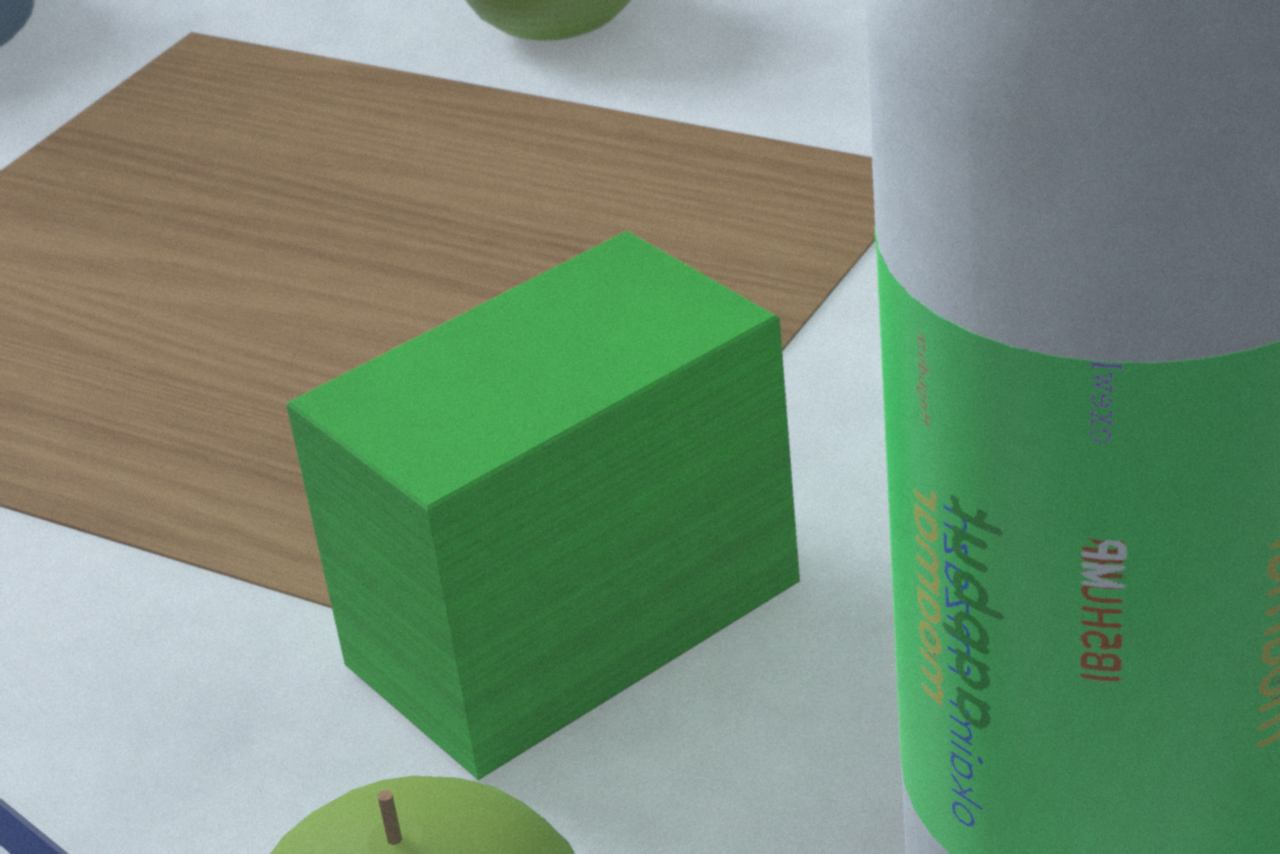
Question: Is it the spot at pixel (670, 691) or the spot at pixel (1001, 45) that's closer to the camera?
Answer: the spot at pixel (1001, 45)

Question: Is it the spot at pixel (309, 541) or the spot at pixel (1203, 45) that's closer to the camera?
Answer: the spot at pixel (1203, 45)

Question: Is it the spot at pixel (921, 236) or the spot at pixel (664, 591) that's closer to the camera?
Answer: the spot at pixel (921, 236)

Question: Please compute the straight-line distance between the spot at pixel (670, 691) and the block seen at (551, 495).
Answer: around 6.2 cm

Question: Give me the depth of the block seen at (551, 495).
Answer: around 47.2 cm

